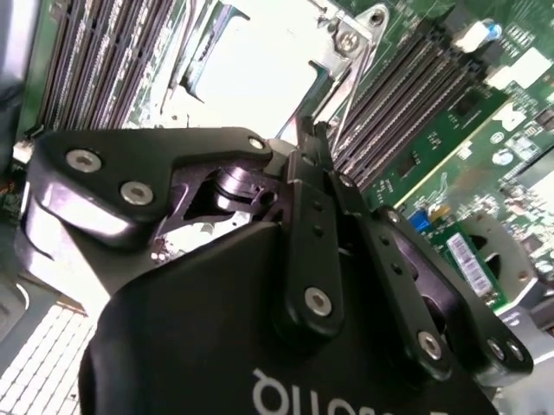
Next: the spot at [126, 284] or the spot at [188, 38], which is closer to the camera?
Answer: the spot at [126, 284]
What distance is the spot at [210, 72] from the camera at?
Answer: 0.15 meters
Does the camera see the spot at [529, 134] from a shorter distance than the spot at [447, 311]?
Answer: no
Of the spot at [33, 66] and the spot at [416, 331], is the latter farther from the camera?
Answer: no
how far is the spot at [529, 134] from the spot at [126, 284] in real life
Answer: 0.18 meters
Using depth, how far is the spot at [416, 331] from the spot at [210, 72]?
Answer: 0.12 meters
